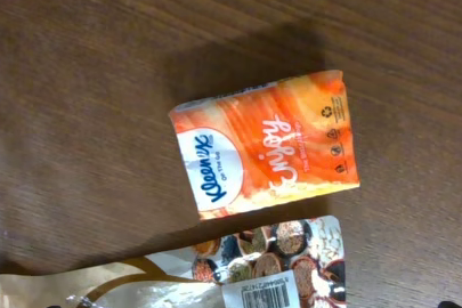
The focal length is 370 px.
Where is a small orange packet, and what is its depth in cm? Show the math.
Pixel: (266, 137)
Edges: (185, 163), (349, 127)
Span in the image = √((349 − 185)² + (163 − 127)²) = 168 px
Actual span ≈ 7.2 cm
Distance from the camera = focal length × actual span ÷ span in the image = 370 × 7.2 ÷ 168 = 15.9 cm
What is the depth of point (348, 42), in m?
0.172
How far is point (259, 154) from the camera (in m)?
0.159
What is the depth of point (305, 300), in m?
0.191
